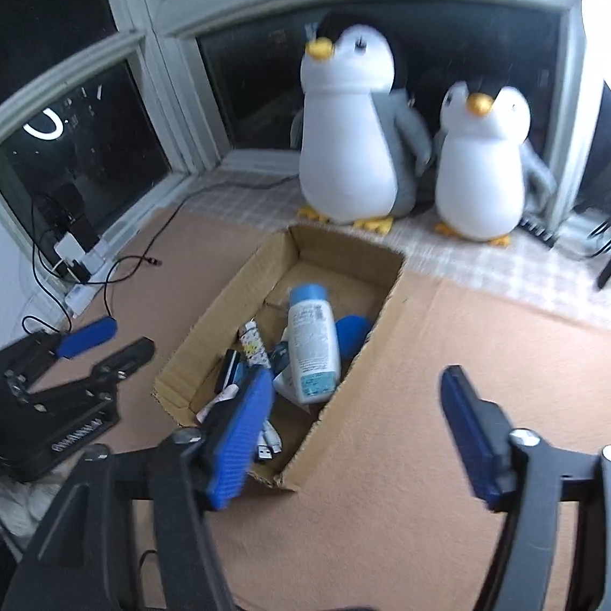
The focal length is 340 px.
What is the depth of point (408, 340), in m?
0.350
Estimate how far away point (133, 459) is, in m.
0.065
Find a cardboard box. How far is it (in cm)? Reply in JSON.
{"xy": [360, 271], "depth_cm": 40.2}
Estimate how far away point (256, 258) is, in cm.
38.0
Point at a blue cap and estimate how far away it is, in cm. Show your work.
Pixel: (312, 291)
Opposite edges: (289, 296), (326, 290)
Apparent size = √((326 − 289)² + (296 − 290)²) = 37 px
Actual size ≈ 4.1 cm
Depth = focal length × actual size ÷ apparent size = 340 × 4.1 ÷ 37 = 37.7 cm
